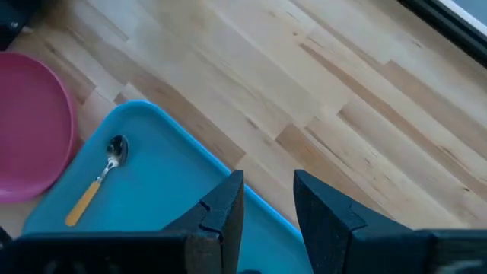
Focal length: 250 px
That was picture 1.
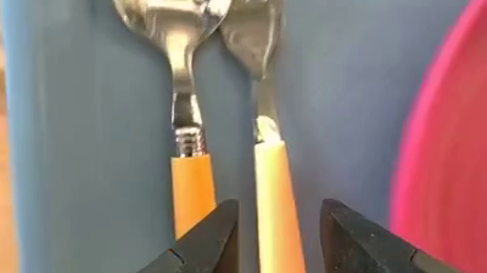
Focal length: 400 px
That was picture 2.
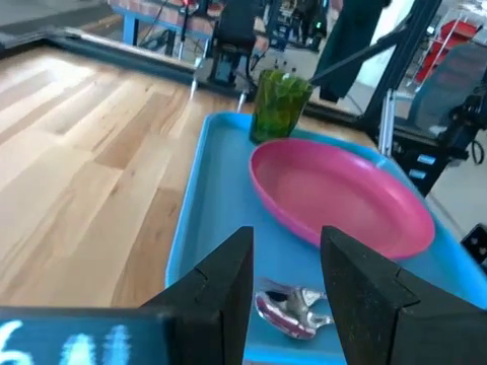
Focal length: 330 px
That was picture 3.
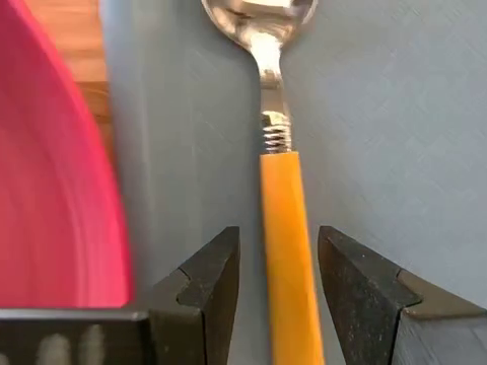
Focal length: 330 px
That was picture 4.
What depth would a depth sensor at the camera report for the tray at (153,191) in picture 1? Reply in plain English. Approximately 41.1 cm.
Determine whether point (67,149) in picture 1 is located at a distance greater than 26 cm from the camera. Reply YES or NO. YES.
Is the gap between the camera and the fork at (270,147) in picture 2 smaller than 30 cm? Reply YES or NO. YES.
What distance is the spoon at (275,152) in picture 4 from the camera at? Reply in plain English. 11.2 cm, roughly.
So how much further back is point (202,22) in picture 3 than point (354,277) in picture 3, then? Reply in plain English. 157.1 cm more distance.
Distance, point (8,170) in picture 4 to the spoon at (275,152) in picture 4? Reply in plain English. 8.8 cm
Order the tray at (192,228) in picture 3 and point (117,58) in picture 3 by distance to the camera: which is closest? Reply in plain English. The tray at (192,228) in picture 3 is nearer the lens.
